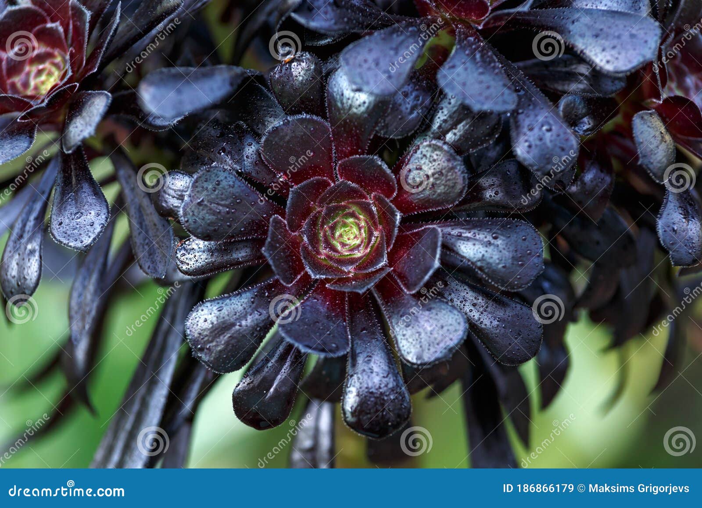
true width of the aeonium rosette at (341, 250) (inches):
6
far object the aeonium rosette at (341, 250) vs the dark purple succulent leaf at (147, 390):
dark purple succulent leaf
the dark purple succulent leaf at (147, 390) → the aeonium rosette at (341, 250) length (inches):
5
